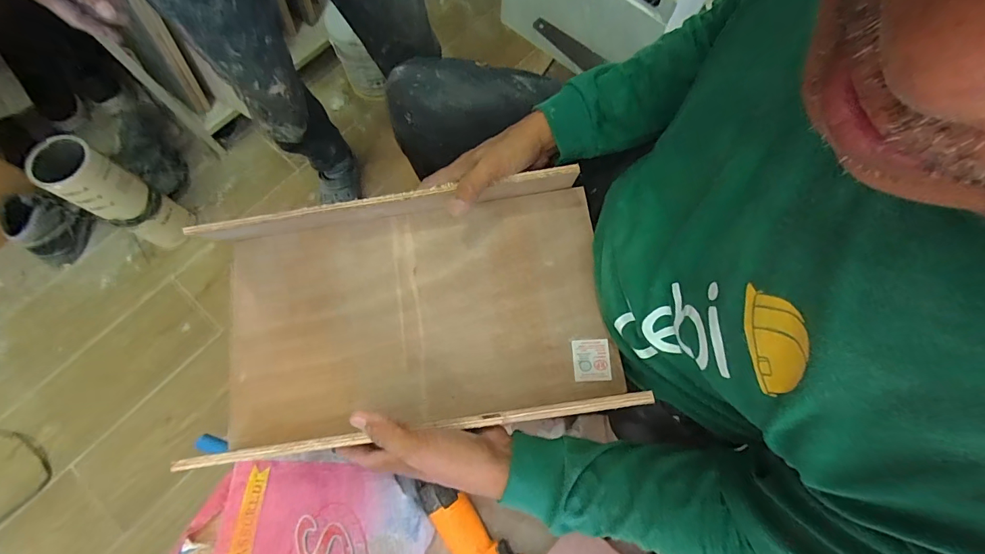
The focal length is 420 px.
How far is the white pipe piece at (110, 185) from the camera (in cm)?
92.0
